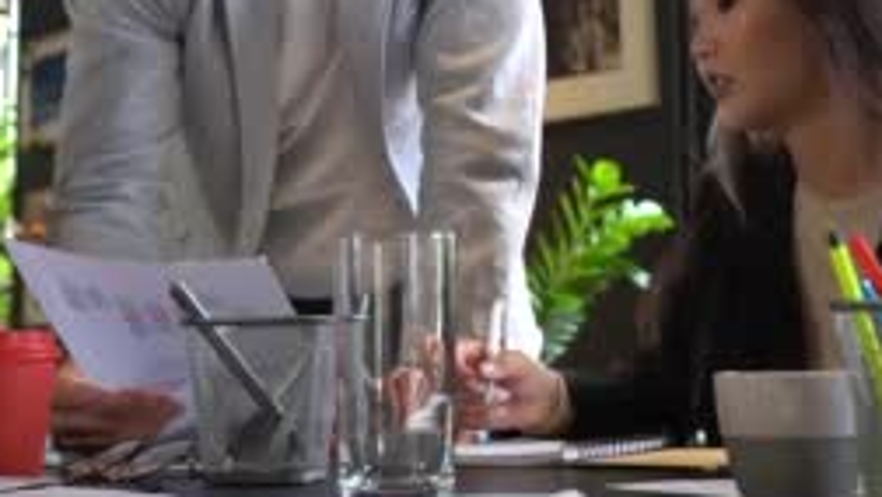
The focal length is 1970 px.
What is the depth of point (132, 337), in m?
1.467
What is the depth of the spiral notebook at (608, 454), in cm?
149.1
